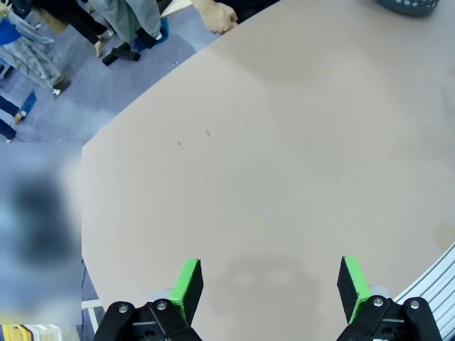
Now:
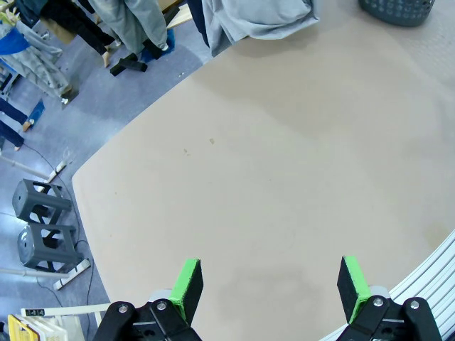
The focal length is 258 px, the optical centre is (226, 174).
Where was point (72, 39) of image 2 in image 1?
[64, 29]
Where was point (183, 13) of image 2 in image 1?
[177, 1]
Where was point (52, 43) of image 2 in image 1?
[44, 34]
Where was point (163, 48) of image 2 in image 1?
[156, 37]
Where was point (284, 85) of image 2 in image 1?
[286, 73]
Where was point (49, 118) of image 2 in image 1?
[41, 109]
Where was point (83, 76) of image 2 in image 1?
[75, 66]
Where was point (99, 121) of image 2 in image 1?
[91, 112]
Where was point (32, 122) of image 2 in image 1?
[24, 114]
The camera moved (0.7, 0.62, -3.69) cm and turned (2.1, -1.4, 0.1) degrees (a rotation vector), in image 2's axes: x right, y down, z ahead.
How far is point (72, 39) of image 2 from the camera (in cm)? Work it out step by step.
In image 1: (64, 29)
Lens distortion: too large to triangulate
Depth: about 170.4 cm
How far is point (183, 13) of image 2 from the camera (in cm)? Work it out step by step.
In image 1: (177, 1)
Lens distortion: too large to triangulate
Depth: about 198.7 cm
